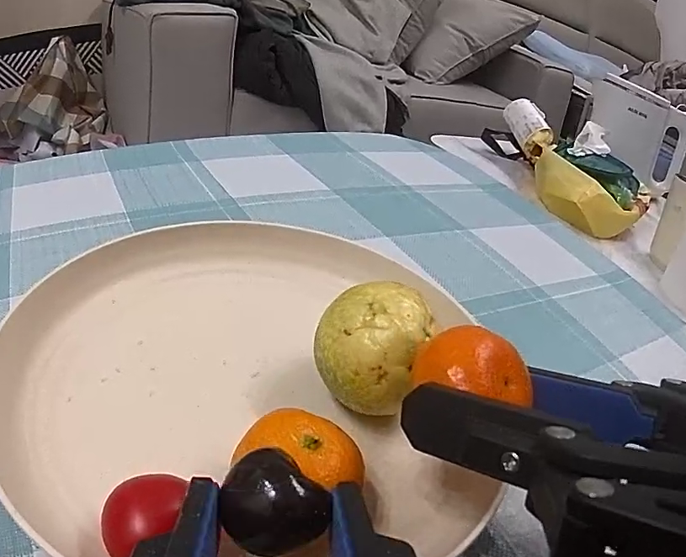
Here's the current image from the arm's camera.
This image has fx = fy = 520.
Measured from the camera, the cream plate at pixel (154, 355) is 24.4 centimetres away.
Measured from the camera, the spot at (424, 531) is 18.1 centimetres away.
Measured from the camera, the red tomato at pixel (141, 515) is 13.9 centimetres away.
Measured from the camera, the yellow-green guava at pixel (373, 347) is 20.1 centimetres away.
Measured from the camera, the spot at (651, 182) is 102.2 centimetres away.
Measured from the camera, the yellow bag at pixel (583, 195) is 79.4 centimetres away.
